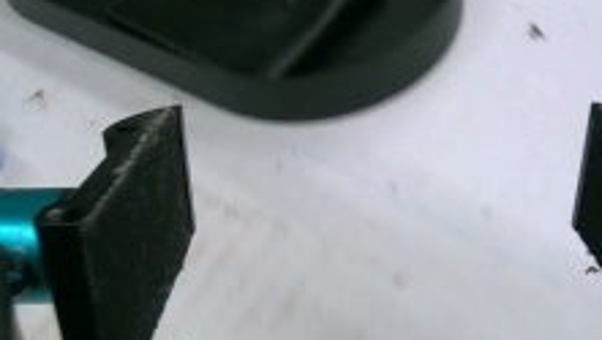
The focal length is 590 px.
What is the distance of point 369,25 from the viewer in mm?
287

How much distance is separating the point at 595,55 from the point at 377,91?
3.92 inches

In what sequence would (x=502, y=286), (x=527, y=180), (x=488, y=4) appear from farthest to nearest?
(x=488, y=4)
(x=527, y=180)
(x=502, y=286)

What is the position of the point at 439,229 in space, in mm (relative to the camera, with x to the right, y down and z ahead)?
(53, 23, 222)

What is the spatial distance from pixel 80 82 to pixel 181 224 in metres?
0.223

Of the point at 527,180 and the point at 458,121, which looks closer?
the point at 527,180

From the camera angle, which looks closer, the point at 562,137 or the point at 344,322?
the point at 344,322

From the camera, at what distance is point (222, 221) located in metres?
0.241

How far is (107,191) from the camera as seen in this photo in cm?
8.1

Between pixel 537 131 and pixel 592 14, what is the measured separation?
77 mm

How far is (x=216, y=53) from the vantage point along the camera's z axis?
0.904 ft

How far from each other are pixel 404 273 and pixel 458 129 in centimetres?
7.0

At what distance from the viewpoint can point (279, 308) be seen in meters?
0.215

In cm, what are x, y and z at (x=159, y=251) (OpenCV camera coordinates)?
(-2.3, 1.3, 9.7)

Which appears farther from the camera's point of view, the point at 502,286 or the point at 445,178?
the point at 445,178

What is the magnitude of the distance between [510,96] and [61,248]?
0.718ft

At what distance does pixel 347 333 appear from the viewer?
0.205 m

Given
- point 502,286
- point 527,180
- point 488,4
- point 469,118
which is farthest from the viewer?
point 488,4

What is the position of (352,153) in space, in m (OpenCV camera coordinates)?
(0.022, -0.007, 0.249)

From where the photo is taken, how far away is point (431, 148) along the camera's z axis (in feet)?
0.800

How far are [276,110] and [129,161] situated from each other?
0.569 ft

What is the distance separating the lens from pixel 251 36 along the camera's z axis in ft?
0.911

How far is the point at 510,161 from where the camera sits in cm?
23.3
